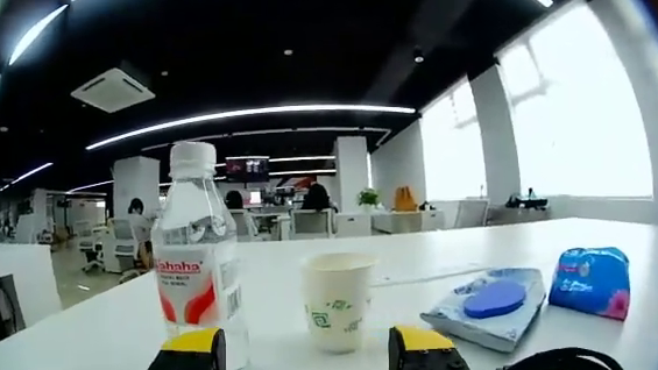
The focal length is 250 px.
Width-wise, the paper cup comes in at 5.4 cm.
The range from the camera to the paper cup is 19.2 cm.
